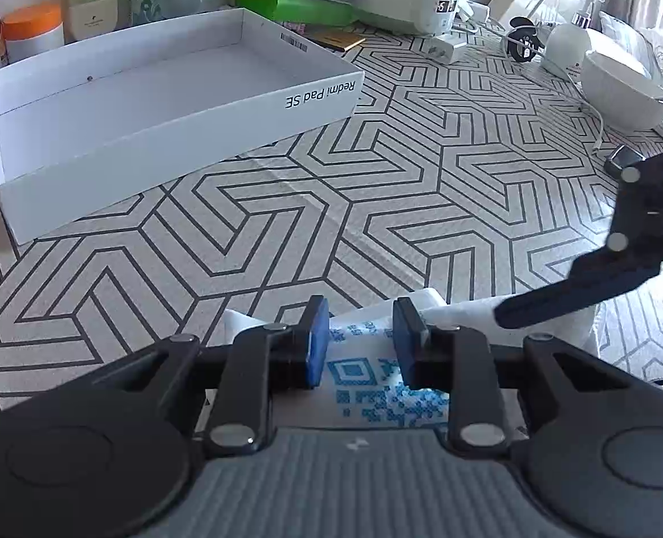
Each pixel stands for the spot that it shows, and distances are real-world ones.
How far are pixel (x=122, y=200) and pixel (x=296, y=226) from each other? -> about 105 millimetres
What's the depth of the patterned table at pixel (x=409, y=180) in this frame? -> about 281 millimetres
